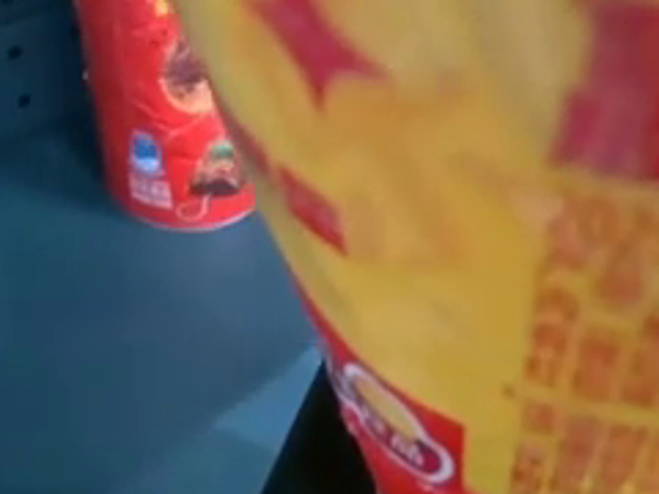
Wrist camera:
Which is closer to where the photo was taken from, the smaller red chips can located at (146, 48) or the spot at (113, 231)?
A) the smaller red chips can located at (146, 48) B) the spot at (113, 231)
A) the smaller red chips can located at (146, 48)
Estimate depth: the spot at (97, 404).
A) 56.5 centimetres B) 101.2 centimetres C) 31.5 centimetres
C) 31.5 centimetres
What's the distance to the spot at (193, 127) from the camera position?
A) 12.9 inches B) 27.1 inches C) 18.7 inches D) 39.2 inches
A) 12.9 inches
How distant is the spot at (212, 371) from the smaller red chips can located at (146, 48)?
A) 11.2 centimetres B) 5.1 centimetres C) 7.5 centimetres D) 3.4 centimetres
A) 11.2 centimetres
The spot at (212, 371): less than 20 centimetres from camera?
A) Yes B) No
B) No
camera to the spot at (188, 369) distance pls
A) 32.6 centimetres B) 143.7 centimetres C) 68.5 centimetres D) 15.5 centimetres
A) 32.6 centimetres
